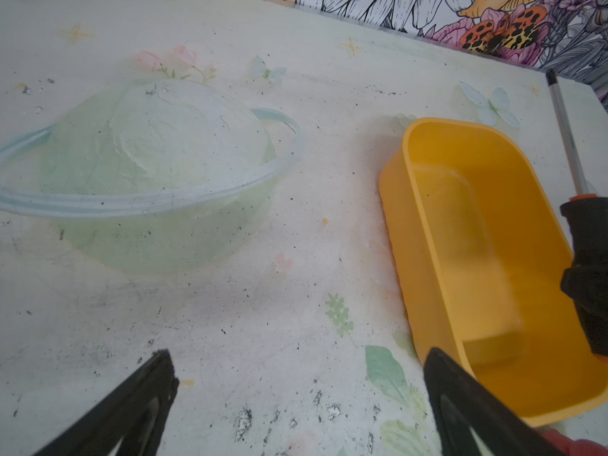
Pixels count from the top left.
So how far is point (190, 385) from point (261, 94), in cm? Answer in JSON.
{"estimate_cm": 27.5}
Which is nearer in depth, point (122, 216) or point (231, 178)? Answer in JSON.
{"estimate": "point (122, 216)"}
Measure how far point (483, 411) and point (231, 178) are from each other. In cm, please. Answer in JSON.
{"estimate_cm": 23.3}
How far into the scene is point (483, 411), counting from the camera, in cm? Answer in JSON.
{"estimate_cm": 6.8}
